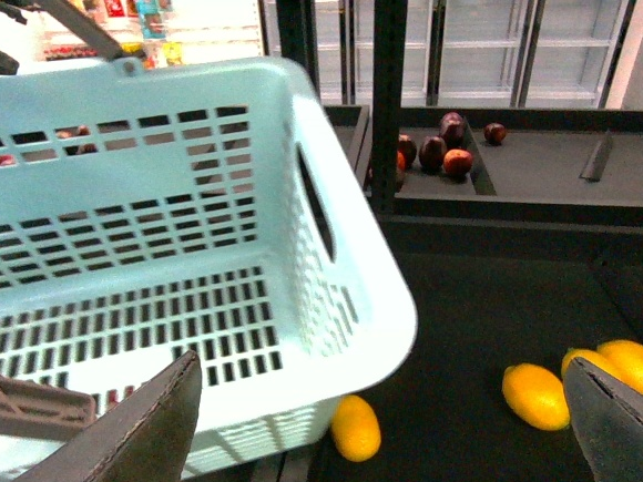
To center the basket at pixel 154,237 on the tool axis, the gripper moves 18.7 cm to the left and 10.8 cm down.
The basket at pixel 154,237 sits 41.0 cm from the camera.
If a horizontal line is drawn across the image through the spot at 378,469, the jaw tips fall above it.
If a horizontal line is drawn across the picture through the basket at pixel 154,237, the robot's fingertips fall below it.
